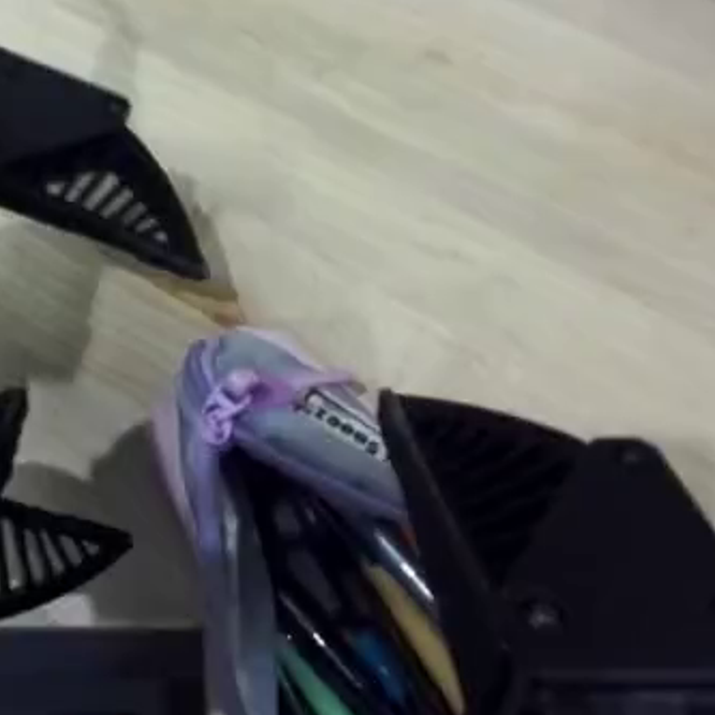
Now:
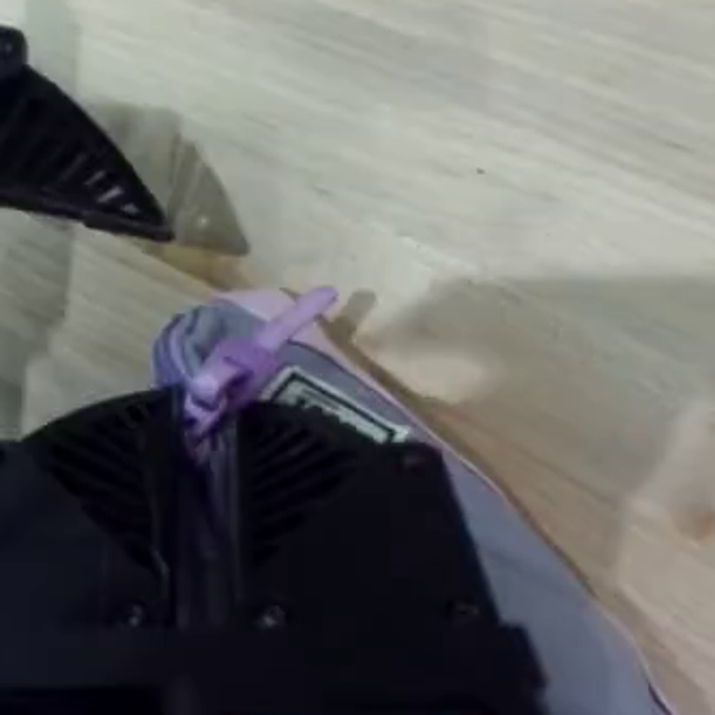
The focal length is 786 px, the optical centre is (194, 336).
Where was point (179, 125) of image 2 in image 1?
[197, 189]
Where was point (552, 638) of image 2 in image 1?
hidden
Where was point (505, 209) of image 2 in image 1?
[474, 286]
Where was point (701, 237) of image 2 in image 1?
[621, 323]
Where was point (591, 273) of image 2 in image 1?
[539, 343]
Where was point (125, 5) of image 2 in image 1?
[166, 85]
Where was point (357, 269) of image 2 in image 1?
[350, 323]
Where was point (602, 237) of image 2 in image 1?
[548, 315]
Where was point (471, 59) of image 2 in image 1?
[452, 167]
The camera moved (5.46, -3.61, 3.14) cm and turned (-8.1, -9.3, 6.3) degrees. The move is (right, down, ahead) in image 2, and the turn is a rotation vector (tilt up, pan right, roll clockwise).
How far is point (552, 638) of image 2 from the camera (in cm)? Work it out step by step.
Same point in image 1: hidden, so can't triangulate
Depth by eye ~ 22.9 cm
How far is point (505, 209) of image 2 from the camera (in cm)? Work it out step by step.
Same point in image 1: (474, 286)
Lens distortion: small
With the camera's turn undone = (474, 286) rotated by (8.1, 9.3, -6.3) degrees = (622, 123)
Shift in x = 622 - 505 = 117 px
Pixels from centre = 622 - 194 = 428 px
Depth = (focal length * move right - pixels from centre * move ahead) / shift = (786 * 5.46 - 428 * 3.14) / 117 = (4291.56 - 1343.92) / 117 = 2947.64 / 117 = 25.2 cm
